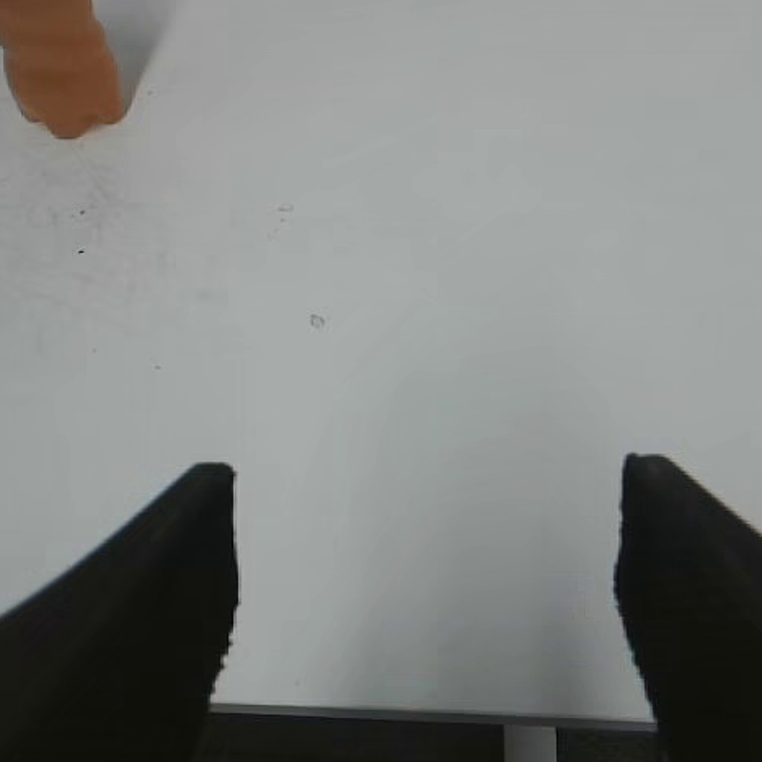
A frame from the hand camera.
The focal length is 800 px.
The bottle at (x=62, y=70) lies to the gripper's left.
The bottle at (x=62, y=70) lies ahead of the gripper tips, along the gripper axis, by 38.3 cm.
